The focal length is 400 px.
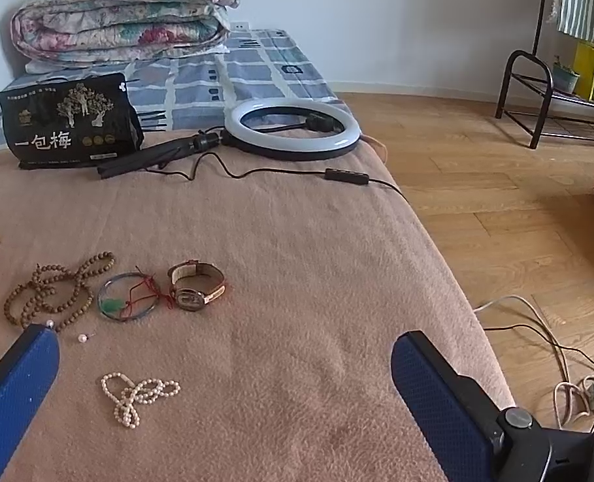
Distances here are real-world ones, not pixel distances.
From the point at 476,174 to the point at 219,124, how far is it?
0.992m

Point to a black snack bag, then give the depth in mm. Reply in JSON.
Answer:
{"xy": [68, 123], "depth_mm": 549}

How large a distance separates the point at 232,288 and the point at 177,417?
159 mm

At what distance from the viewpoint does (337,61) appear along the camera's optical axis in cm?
174.5

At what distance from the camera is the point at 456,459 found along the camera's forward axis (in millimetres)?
78

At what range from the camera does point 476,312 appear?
2.824 feet

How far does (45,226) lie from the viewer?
47.9cm

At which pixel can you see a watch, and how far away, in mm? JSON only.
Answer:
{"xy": [195, 287], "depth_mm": 425}

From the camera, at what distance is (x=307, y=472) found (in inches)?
11.38

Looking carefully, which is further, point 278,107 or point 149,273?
point 278,107

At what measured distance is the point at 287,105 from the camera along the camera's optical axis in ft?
2.677

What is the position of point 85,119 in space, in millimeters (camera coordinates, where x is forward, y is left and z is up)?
(551, 331, 192)

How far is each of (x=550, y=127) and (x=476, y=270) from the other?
4.614 feet

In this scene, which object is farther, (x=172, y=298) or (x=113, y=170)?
(x=113, y=170)

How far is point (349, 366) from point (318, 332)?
50 millimetres

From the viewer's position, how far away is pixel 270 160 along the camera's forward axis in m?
0.650

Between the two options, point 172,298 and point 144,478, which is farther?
point 172,298

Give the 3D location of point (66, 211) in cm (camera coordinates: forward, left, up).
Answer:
(50.7, 32.8, 3.8)

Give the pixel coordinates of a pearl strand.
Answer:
(136, 394)

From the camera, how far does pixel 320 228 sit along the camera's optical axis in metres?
0.524

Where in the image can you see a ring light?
[289,130]
